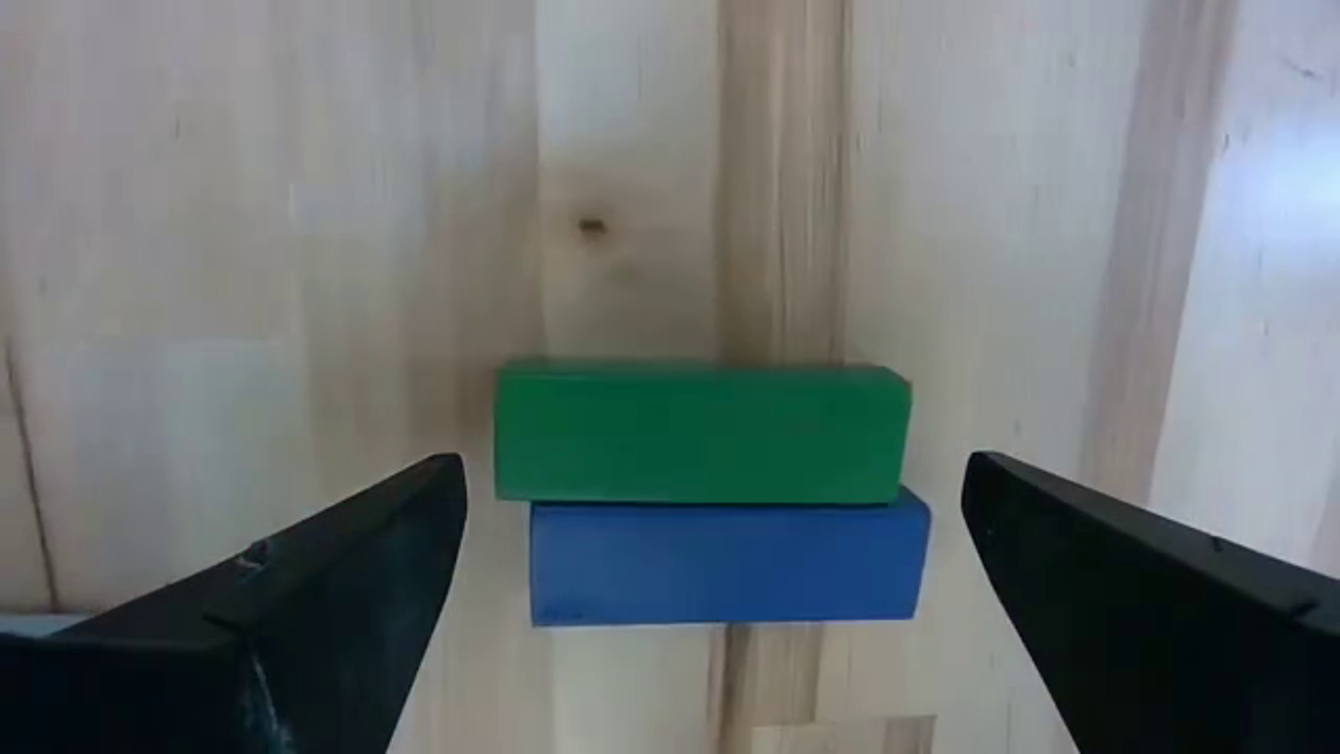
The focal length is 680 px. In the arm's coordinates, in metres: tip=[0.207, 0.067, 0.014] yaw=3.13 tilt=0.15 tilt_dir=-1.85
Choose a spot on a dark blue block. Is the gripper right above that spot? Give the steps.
Dark blue block: pixel (727, 560)
Going straight down, the gripper lands at: (722, 460)
Error right in the image ≈ 0.002 m
Error up in the image ≈ -0.019 m
Image right, in the arm's axes = (cos(yaw), sin(yaw)) = (cos(3.13), sin(3.13)) = (-1.000, 0.012)
Image up, in the arm's axes = (-sin(yaw), cos(yaw)) = (-0.012, -1.000)
Move = error right × image right + error up × image up = 0.002 × (-1.000, 0.012) + (-0.019) × (-0.012, -1.000) = (-0.002, 0.019) m
Goal = tip + move = (0.207, 0.067) + (-0.002, 0.019) = (0.205, 0.086) m
Length of the move = √((-0.002)² + 0.019²) = 0.019 m
Lined up (within 0.02 m)? 0.019 < 0.02, so yes
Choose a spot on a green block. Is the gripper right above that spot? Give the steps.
Green block: pixel (702, 432)
Going straight down, the gripper lands at: (722, 460)
Error right in the image ≈ -0.003 m
Error up in the image ≈ 0.006 m
Image right, in the arm's axes = (cos(yaw), sin(yaw)) = (cos(3.13), sin(3.13)) = (-1.000, 0.012)
Image up, in the arm's axes = (-sin(yaw), cos(yaw)) = (-0.012, -1.000)
Move = error right × image right + error up × image up = -0.003 × (-1.000, 0.012) + 0.006 × (-0.012, -1.000) = (0.003, -0.006) m
Goal = tip + move = (0.207, 0.067) + (0.003, -0.006) = (0.210, 0.061) m
Length of the move = √(0.003² + (-0.006)²) = 0.007 m
Lined up (within 0.02 m)? 0.007 < 0.02, so yes
